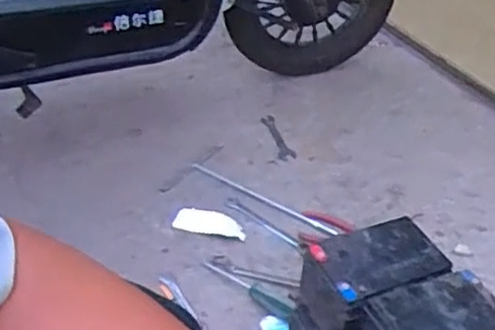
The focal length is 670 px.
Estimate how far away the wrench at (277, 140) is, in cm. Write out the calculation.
Edge pixels: (262, 116), (288, 159)
Actual span across the view ≈ 9.5 cm
Apparent span = √((288 - 262)² + (159 - 116)²) = 50 px
Distance from the camera = focal length × actual span / apparent span = 670 × 9.5 / 50 = 127.3 cm
